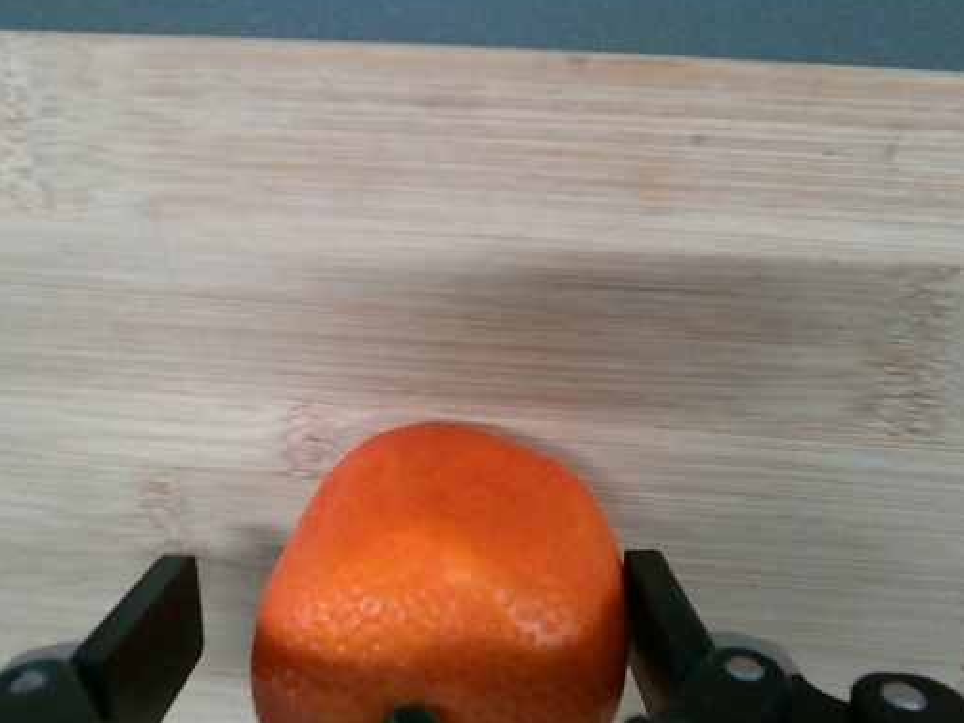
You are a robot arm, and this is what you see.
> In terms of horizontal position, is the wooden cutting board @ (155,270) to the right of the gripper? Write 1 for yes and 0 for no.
0
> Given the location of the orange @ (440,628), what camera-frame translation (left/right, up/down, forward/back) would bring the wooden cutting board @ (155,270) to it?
right 0.061 m, down 0.059 m, back 0.038 m
